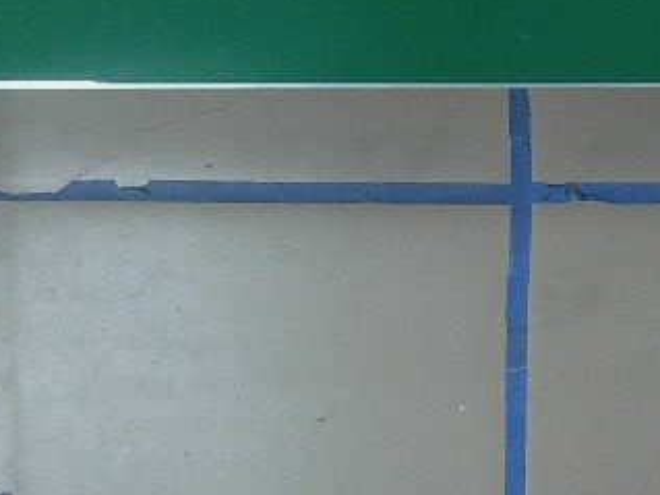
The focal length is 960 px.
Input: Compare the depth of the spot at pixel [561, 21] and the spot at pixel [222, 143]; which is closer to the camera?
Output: The spot at pixel [561, 21]
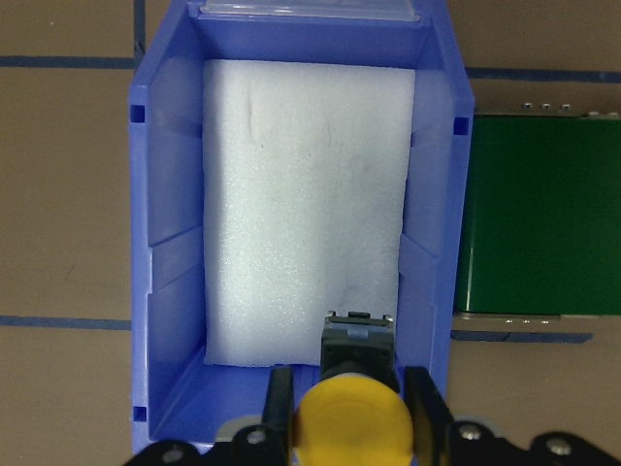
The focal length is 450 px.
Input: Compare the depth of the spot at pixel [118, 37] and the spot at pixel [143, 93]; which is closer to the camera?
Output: The spot at pixel [143, 93]
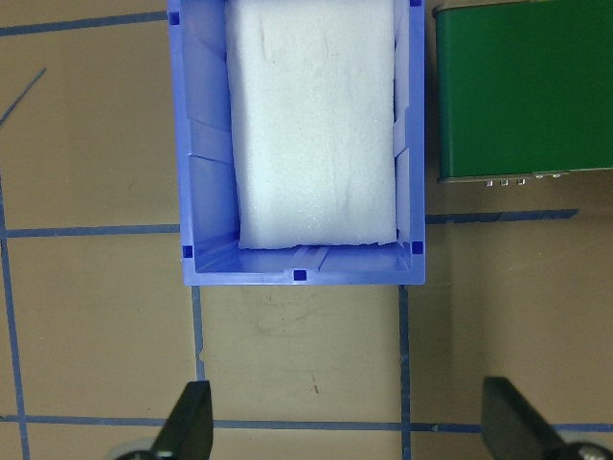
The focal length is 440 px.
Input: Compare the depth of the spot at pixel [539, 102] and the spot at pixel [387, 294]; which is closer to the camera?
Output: The spot at pixel [539, 102]
